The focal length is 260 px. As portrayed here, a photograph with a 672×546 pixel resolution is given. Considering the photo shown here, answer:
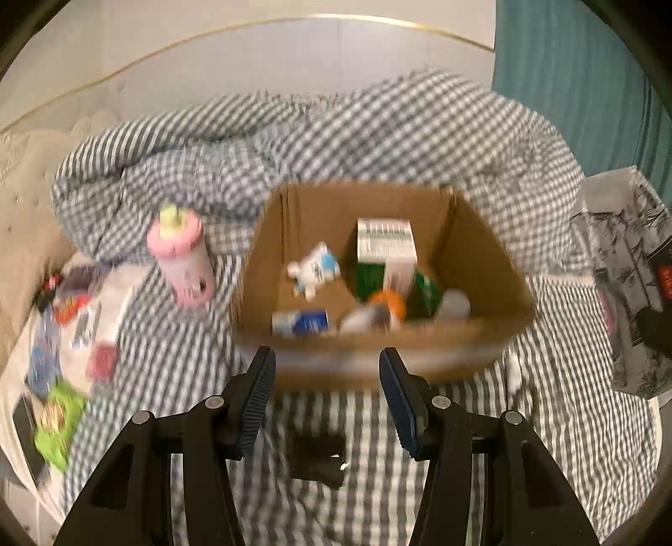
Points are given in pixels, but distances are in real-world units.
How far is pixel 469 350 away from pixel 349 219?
0.778 feet

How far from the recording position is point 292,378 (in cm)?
21.7

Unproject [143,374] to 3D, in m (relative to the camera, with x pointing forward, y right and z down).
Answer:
(0.279, -0.254, 0.122)

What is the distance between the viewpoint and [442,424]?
0.197 feet

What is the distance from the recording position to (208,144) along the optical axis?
0.389 metres

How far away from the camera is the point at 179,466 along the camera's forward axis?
0.682 feet

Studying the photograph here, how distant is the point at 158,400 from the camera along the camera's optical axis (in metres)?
0.259

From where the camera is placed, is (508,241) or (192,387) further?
(508,241)

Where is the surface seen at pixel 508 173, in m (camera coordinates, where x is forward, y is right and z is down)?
(0.331, 0.312, -0.193)

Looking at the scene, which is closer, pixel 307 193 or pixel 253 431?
pixel 253 431

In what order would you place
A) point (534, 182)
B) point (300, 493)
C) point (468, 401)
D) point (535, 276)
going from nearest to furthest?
point (300, 493) → point (468, 401) → point (534, 182) → point (535, 276)

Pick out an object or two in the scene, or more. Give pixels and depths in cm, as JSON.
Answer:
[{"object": "bunched checked duvet", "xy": [337, 137], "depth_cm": 30.2}, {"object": "white toy", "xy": [312, 269], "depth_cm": 35.8}, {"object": "open cardboard box", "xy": [482, 255], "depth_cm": 27.4}, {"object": "pink bottle", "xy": [183, 255], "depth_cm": 30.2}, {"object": "green-and-white carton", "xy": [387, 247], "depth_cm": 31.6}]

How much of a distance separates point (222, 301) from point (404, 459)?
0.337 meters

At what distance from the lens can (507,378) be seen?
0.275 metres

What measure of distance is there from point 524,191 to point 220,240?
0.527 metres

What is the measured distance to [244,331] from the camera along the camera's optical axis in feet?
0.580

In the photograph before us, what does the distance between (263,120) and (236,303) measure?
41.6 centimetres

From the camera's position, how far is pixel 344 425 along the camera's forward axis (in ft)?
0.834
